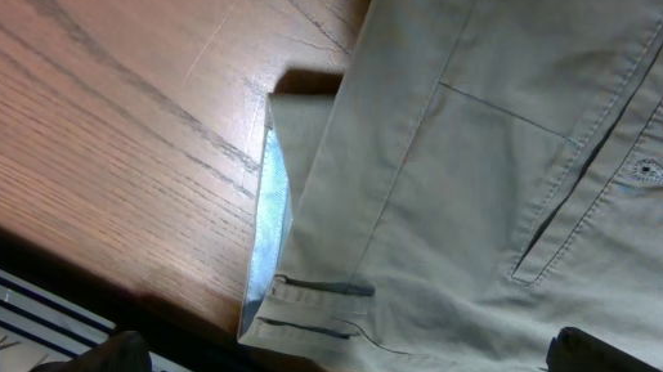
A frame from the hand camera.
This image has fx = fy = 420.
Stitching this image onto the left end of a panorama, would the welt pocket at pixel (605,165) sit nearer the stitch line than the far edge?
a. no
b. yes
b
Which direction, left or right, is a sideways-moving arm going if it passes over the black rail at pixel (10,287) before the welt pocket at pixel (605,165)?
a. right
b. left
a
